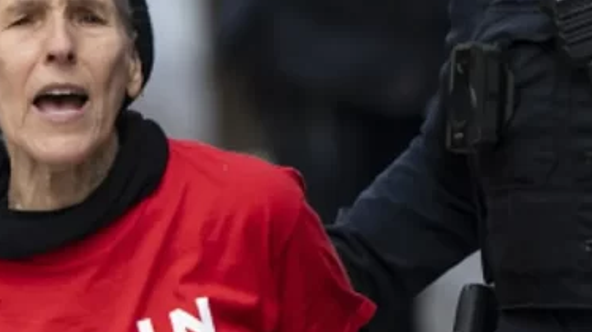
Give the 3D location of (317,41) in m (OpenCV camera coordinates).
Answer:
(0.05, -0.29, 13.02)

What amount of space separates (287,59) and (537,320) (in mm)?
6454

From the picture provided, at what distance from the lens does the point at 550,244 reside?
6.52 meters

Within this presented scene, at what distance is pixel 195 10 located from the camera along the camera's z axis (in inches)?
1364

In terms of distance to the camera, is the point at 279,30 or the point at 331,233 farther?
the point at 279,30

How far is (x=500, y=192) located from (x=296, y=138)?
659 centimetres

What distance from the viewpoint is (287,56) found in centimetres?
1309

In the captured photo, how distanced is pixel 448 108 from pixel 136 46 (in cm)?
40

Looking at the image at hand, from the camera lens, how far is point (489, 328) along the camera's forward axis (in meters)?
7.00

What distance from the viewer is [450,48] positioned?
22.9ft

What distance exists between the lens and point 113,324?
652cm

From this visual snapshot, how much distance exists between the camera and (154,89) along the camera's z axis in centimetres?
2797

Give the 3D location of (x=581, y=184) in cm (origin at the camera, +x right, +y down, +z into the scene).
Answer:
(33, 2, 644)

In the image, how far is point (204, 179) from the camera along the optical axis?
22.1ft

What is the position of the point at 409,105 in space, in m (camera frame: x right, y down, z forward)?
(0.27, -0.14, 12.89)

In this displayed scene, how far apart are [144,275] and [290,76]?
6.56 meters

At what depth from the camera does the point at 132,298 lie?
652 centimetres

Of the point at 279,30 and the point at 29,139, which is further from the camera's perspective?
the point at 279,30

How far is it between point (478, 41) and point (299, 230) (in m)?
0.32

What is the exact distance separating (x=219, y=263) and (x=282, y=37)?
21.5ft
